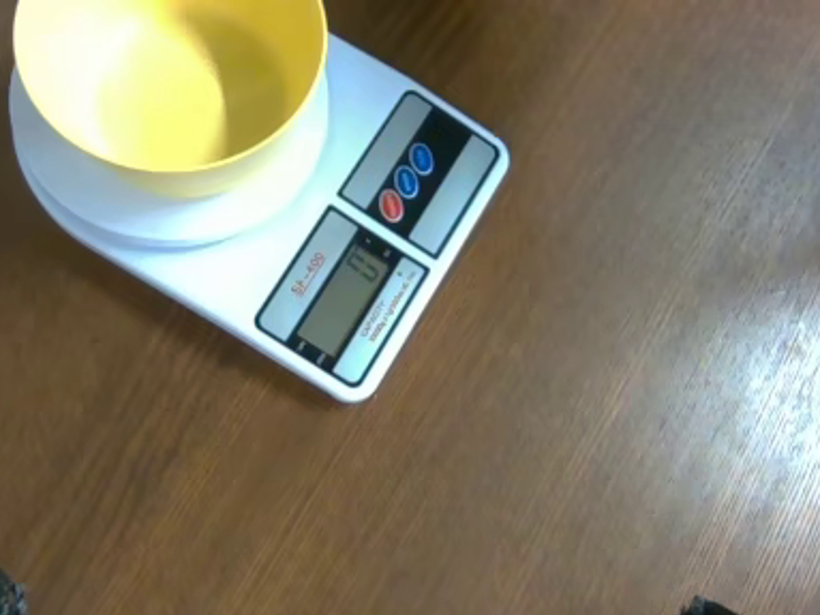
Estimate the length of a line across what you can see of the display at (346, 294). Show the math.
True span ≈ 4.9 cm
Endpoints: (315, 344), (372, 256)
Span in pixels = √((372 − 315)² + (344 − 256)²) = 105 px
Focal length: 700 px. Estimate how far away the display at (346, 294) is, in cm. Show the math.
Depth = focal length × true span ÷ span in pixels = 700 × 4.9 ÷ 105 = 32.7 cm
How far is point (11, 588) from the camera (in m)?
0.302
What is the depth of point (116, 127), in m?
0.299
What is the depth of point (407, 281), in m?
0.325
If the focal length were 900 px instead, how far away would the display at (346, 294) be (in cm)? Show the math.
Depth = focal length × true span ÷ span in pixels = 900 × 4.9 ÷ 105 = 42.0 cm
